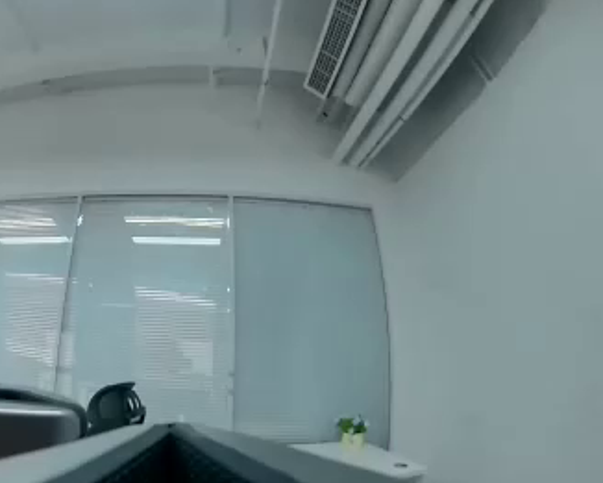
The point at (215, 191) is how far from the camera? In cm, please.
187.9 centimeters
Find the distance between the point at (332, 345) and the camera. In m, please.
1.778 meters
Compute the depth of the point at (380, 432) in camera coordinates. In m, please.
1.687 meters
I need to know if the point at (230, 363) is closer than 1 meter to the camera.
No
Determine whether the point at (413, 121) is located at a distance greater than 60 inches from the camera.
Yes
